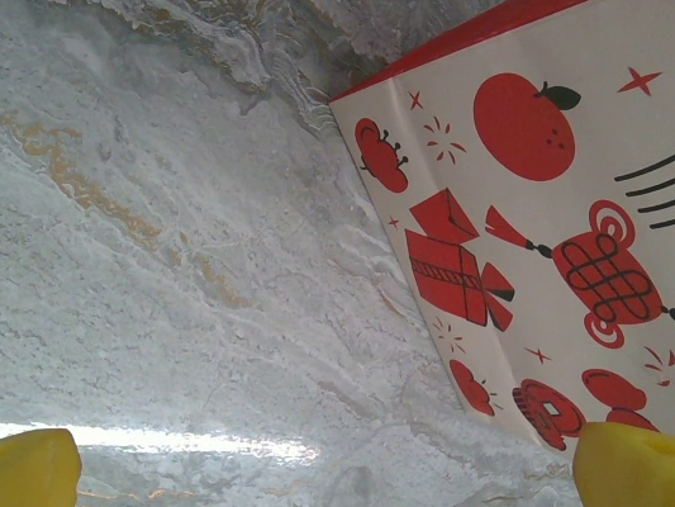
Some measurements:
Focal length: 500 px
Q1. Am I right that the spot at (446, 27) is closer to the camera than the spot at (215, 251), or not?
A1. No.

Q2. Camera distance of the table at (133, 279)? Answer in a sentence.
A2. In camera coordinates, the table at (133, 279) has a depth of 0.208 m.

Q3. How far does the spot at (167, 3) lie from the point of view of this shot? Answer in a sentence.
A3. From the viewpoint of this photo, the spot at (167, 3) is 0.208 m away.

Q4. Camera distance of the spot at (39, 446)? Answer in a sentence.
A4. As far as I can tell, the spot at (39, 446) is 0.079 m from the camera.

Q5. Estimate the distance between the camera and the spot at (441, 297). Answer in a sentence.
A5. Along the camera's viewing axis, the spot at (441, 297) is 0.260 m out.

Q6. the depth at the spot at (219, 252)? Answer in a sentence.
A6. The camera is separated from the spot at (219, 252) by 0.227 m.

